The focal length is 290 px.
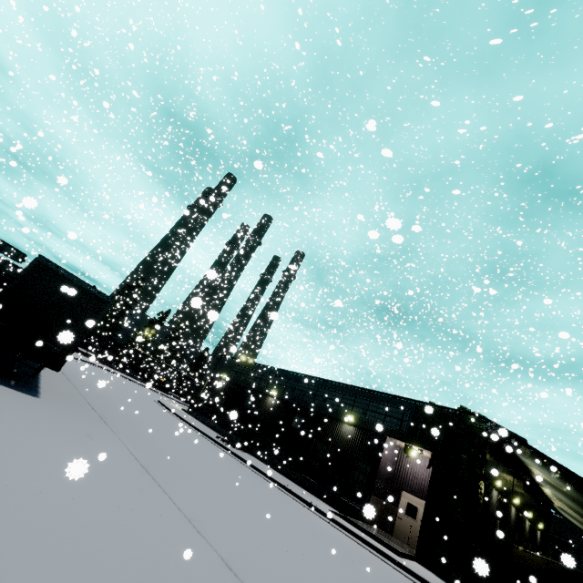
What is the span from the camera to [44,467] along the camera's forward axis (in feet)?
16.7

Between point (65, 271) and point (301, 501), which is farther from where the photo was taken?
point (301, 501)

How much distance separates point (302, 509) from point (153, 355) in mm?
62080

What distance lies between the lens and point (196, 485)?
382 inches

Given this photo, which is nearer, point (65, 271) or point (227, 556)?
point (227, 556)

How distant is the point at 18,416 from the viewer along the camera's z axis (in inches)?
270

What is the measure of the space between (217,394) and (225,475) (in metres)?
21.3

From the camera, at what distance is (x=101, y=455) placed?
4871mm

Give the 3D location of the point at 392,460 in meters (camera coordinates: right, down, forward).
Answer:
(6.68, 11.21, 19.34)

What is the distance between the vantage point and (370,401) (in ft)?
70.5

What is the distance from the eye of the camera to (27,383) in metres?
10.3

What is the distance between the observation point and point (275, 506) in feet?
40.6

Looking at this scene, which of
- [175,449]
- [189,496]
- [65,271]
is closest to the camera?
[189,496]

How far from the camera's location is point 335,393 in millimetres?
23844

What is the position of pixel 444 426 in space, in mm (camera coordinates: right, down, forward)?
(9070, 8041, 17328)

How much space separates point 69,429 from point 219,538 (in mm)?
4850

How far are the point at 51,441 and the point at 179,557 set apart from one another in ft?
13.5

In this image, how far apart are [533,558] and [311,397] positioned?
16462 millimetres

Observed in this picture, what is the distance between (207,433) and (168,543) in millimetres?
22280

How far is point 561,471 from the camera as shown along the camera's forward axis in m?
13.5

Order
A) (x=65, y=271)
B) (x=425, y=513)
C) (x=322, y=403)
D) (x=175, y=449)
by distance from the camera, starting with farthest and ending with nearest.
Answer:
1. (x=322, y=403)
2. (x=425, y=513)
3. (x=175, y=449)
4. (x=65, y=271)

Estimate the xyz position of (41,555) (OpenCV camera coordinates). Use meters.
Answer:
(-2.73, 2.88, 3.18)

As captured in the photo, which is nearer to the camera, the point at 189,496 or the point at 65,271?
the point at 189,496
